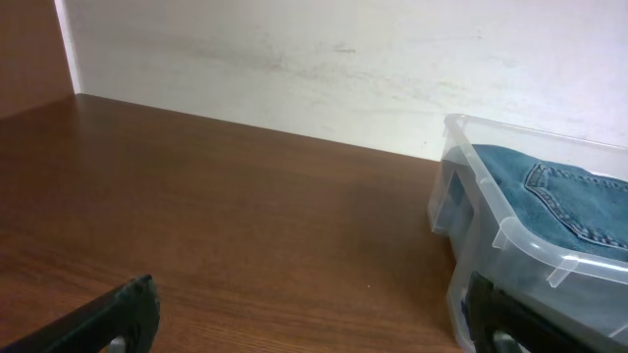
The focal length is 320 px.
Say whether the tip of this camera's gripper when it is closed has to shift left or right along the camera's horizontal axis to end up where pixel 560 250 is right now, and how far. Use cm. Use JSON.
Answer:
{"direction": "right", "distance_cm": 15.5}

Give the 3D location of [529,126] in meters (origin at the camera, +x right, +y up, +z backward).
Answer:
(0.390, 0.093, -0.575)

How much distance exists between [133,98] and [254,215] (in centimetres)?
44.7

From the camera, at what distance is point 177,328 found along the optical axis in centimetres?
25.9

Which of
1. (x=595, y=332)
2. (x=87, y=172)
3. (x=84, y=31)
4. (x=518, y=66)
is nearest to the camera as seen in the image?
(x=595, y=332)

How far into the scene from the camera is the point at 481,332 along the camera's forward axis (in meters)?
0.09

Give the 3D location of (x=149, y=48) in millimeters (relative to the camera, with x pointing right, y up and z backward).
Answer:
(-316, 246, -603)

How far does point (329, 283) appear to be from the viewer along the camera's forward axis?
0.32 metres

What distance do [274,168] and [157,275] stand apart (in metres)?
0.25

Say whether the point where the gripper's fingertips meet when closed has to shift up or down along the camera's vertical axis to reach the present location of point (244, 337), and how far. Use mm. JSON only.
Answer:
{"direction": "down", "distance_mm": 98}

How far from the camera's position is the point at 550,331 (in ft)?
0.20

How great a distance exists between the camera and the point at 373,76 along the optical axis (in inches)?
22.52

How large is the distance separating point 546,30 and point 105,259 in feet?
2.24

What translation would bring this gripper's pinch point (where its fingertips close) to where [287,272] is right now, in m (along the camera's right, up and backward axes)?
(-0.027, -0.064, -0.233)

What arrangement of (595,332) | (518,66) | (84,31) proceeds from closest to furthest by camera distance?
(595,332) < (518,66) < (84,31)

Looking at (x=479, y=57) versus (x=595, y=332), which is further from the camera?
(x=479, y=57)

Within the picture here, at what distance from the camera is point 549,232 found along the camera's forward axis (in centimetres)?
25.9

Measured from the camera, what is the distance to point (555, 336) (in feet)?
0.20

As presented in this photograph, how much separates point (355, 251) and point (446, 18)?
0.41 meters

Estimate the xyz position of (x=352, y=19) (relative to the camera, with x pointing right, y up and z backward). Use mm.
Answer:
(63, 266, -533)

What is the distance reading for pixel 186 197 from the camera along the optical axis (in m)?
0.41

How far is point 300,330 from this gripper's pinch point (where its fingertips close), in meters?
0.20

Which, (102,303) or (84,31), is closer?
(102,303)

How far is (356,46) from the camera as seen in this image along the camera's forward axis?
0.55m

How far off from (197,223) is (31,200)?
0.631 ft

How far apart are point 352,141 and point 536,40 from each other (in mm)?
345
